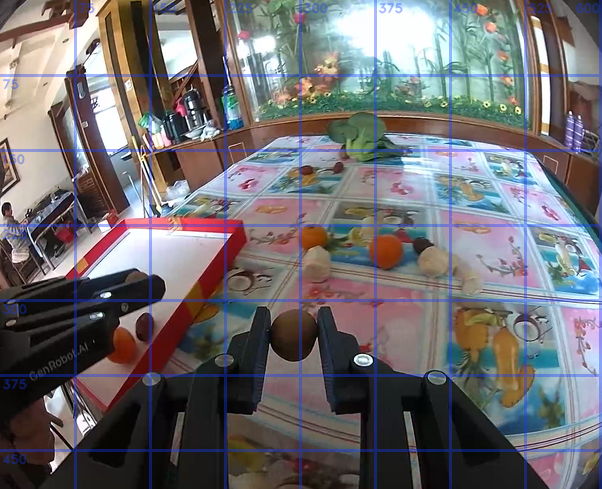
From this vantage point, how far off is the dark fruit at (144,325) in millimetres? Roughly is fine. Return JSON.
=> {"value_mm": 185}
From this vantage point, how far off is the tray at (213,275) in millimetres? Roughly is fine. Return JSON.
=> {"value_mm": 236}
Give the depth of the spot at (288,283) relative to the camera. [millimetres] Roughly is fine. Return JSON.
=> {"value_mm": 235}
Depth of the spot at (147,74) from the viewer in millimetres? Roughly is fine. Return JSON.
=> {"value_mm": 1414}
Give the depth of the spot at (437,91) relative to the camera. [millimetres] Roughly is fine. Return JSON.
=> {"value_mm": 973}
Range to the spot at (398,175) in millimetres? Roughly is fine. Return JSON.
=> {"value_mm": 395}
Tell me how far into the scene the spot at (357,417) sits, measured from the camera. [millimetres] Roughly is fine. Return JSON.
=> {"value_mm": 124}
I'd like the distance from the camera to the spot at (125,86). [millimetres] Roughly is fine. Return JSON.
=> {"value_mm": 1357}
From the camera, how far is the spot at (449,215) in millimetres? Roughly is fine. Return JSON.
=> {"value_mm": 280}
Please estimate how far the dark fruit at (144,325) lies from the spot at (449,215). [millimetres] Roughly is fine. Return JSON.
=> {"value_mm": 371}
